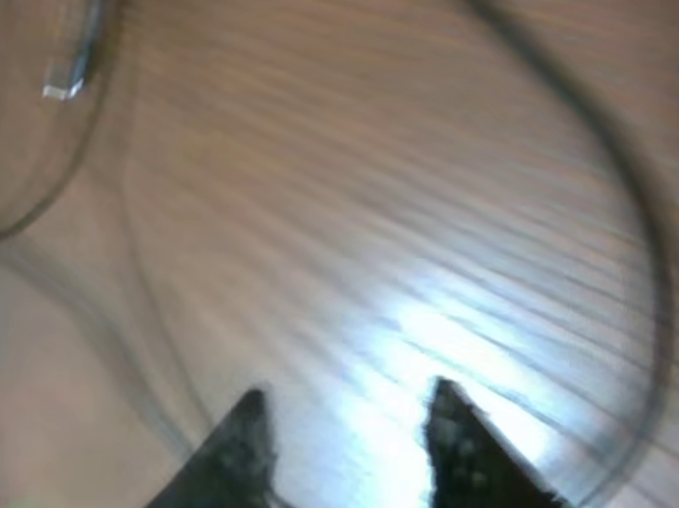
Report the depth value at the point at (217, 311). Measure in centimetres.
24.3 cm
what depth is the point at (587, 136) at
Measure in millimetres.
151 mm
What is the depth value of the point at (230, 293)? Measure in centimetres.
23.7 cm
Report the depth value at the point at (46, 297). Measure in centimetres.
31.7 cm
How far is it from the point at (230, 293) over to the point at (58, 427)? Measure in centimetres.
18.4 cm
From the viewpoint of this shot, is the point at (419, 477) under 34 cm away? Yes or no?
yes
